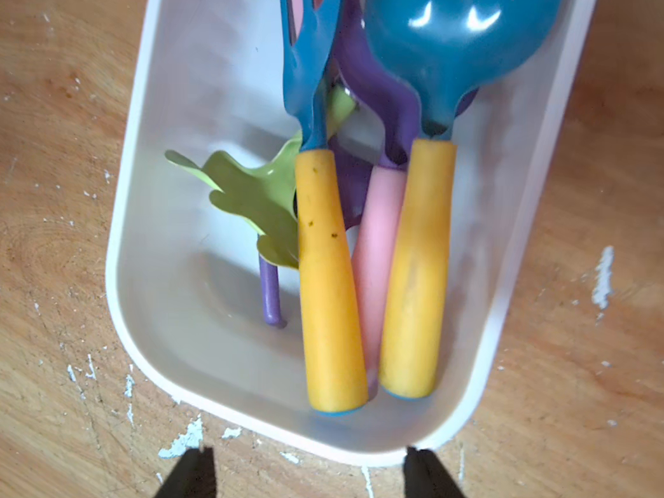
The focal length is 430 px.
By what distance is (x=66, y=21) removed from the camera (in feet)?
0.827

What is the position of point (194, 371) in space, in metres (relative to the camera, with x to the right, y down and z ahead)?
(-0.064, 0.053, 0.199)

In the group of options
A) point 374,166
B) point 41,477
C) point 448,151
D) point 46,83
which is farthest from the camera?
point 41,477

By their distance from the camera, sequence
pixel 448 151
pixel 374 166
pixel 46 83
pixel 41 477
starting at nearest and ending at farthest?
pixel 448 151 < pixel 374 166 < pixel 46 83 < pixel 41 477

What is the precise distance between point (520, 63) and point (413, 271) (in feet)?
0.264

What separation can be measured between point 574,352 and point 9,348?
0.344 meters

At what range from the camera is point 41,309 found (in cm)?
27.6

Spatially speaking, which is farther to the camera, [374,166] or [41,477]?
[41,477]

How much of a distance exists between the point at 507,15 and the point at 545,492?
0.213 m

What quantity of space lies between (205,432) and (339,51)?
216mm

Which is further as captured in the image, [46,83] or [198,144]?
[46,83]

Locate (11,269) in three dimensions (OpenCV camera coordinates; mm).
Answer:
(-213, 12, 277)

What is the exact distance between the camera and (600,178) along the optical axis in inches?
8.12

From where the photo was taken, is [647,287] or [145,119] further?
[647,287]

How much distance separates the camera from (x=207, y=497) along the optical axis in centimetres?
8.3

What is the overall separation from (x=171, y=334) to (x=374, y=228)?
0.361 feet

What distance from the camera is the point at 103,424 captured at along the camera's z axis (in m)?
0.275

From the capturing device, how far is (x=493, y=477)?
0.231 metres

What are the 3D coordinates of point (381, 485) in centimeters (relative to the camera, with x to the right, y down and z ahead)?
(2.7, 12.2, 24.3)

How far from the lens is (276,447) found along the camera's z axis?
25.3cm

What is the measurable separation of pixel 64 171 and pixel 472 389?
0.260 m

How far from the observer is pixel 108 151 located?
0.255 m

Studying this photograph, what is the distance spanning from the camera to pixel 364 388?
17.9cm
